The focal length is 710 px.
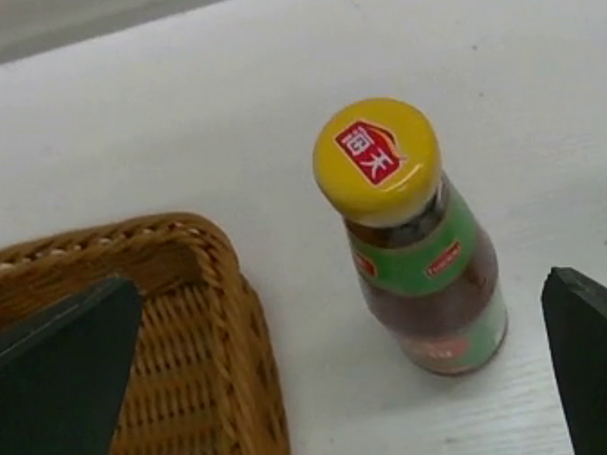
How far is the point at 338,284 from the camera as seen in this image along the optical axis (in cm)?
37.3

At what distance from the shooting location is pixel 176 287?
384mm

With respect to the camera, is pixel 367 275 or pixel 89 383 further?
pixel 367 275

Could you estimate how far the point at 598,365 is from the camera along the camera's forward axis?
0.111 metres

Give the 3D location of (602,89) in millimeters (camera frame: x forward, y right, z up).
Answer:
(368, 161, 75)

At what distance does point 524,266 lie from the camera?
1.137ft

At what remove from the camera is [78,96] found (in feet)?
1.565

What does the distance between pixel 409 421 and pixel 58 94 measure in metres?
0.315

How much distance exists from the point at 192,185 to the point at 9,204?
0.124 m

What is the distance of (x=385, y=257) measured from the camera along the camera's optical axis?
20.7 cm

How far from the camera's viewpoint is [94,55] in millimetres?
488

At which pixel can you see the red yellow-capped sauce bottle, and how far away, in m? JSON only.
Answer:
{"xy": [412, 246], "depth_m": 0.201}

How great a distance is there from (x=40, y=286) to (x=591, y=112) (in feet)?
0.989

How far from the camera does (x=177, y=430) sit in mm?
361

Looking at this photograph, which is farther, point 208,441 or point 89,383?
point 208,441

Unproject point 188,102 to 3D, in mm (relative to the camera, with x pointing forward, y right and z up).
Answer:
(448, -71, 79)

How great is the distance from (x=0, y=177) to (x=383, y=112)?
1.174 feet

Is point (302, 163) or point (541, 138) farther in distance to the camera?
point (302, 163)
